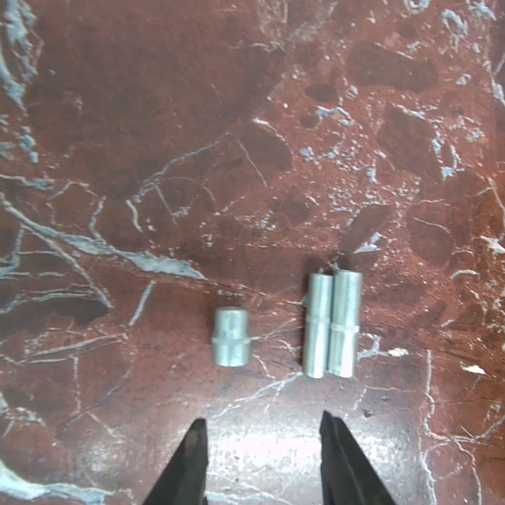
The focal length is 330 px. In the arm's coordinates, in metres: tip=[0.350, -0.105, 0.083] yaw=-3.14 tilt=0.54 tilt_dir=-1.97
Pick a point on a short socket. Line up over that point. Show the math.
Short socket: pixel (229, 337)
Spot straight below the gripper: (240, 371)
Error right in the picture ≈ -0.005 m
Error up in the picture ≈ 0.014 m
Picture right, in the arm's axes = (cos(yaw), sin(yaw)) = (cos(-3.14), sin(-3.14)) = (-1.000, -0.002)
Picture up, in the arm's axes = (-sin(yaw), cos(yaw)) = (0.002, -1.000)
Move = error right × picture right + error up × picture up = -0.005 × (-1.000, -0.002) + 0.014 × (0.002, -1.000) = (0.005, -0.014) m
New position = tip + move = (0.350, -0.105) + (0.005, -0.014) = (0.355, -0.119) m
Length of the move = √(0.005² + (-0.014)²) = 0.015 m
Lined up before the move (within 0.02 m)? 0.015 < 0.02, so yes
